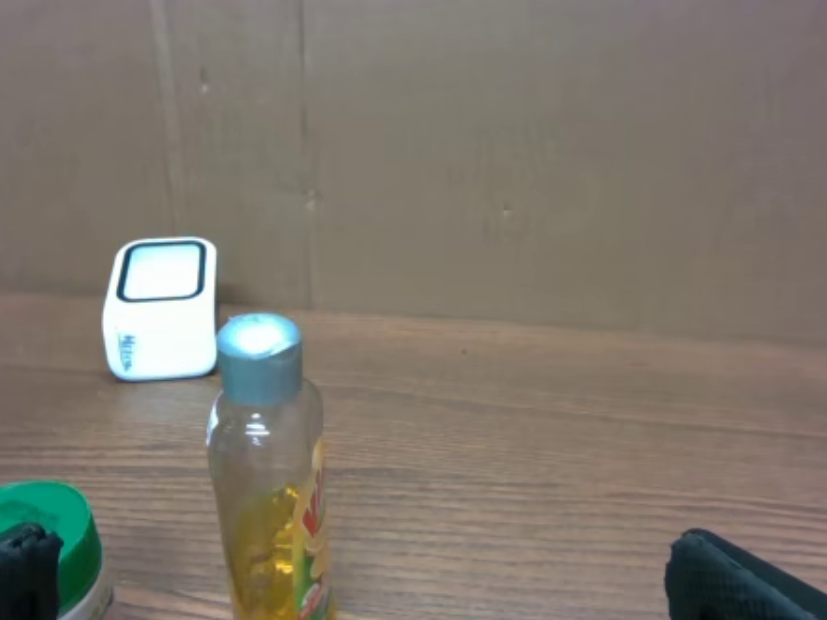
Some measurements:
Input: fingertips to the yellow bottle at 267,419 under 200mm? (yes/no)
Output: Yes.
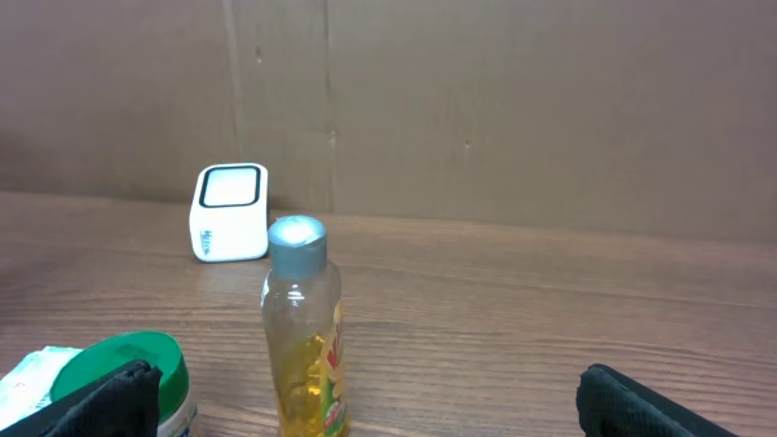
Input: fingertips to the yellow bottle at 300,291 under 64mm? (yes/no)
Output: No.
